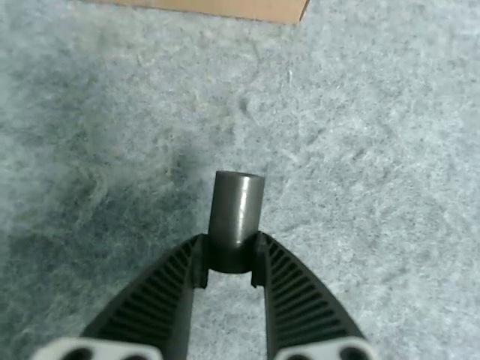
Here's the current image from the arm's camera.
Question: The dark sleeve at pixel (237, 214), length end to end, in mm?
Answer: 37 mm.

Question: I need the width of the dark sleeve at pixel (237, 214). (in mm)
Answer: 18 mm.

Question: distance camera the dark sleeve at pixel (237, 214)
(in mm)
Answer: 121 mm.

